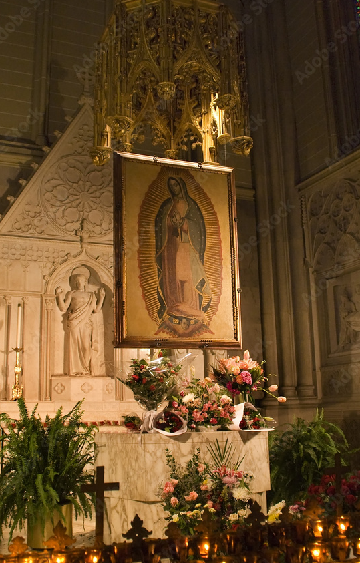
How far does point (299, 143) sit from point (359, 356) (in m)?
4.51

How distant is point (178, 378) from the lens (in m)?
5.83

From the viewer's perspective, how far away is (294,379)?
36.5ft

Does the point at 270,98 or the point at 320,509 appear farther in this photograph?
the point at 270,98

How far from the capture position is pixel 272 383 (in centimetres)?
1142

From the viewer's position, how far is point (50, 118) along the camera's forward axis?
11.4m

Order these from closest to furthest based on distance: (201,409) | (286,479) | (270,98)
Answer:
(201,409), (286,479), (270,98)

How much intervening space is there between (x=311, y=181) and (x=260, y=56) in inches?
128

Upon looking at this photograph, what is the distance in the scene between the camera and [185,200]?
7.33 metres

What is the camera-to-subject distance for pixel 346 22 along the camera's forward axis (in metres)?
11.3

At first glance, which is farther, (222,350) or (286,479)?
(222,350)

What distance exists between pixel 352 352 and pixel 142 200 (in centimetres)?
489

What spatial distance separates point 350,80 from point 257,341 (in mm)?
5178

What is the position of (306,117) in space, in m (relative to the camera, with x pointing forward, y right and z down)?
(11.85, 2.48, -3.22)

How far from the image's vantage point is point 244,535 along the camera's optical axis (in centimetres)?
345

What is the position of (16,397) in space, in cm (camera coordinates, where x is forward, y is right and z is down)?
(863, -233, 165)

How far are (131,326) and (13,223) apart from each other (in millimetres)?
3875

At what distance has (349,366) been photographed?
1008 cm

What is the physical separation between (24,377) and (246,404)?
15.4 feet

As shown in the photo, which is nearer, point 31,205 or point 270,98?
point 31,205

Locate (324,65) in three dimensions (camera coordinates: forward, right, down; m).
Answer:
(11.26, 2.70, -4.04)

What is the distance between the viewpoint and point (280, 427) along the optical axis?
10948 millimetres

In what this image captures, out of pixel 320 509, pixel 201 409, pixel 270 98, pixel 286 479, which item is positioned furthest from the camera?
pixel 270 98
